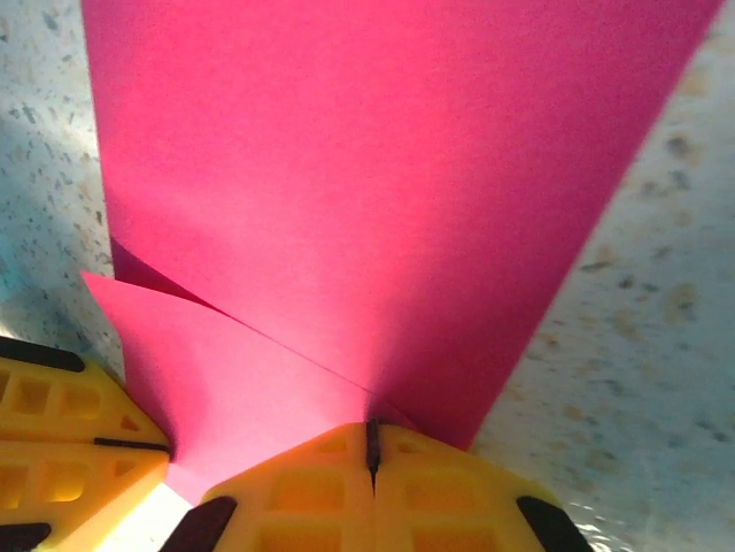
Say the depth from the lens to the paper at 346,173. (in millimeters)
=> 73 mm
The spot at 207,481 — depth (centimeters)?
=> 13.9 cm
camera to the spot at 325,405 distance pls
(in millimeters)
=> 97 mm
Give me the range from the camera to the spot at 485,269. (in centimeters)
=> 6.8 cm
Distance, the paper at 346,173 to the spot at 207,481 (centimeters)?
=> 11.4 cm
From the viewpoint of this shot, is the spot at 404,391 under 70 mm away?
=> no
